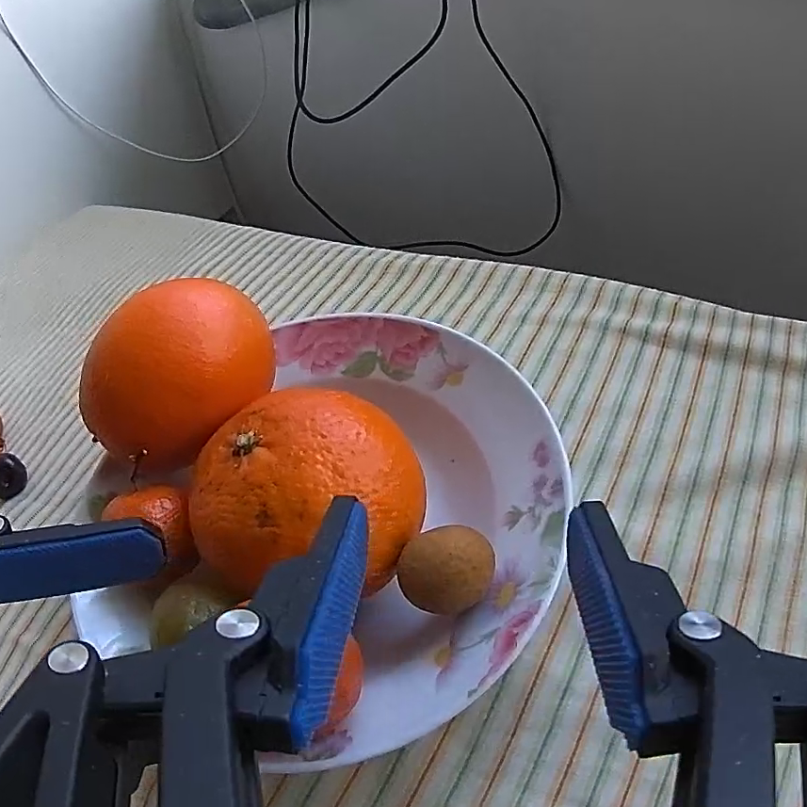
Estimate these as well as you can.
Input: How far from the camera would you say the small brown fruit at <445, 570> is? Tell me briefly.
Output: The small brown fruit at <445, 570> is at a depth of 14.6 cm.
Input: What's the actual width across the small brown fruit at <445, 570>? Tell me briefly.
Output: Measured across, the small brown fruit at <445, 570> comes to 2.6 cm.
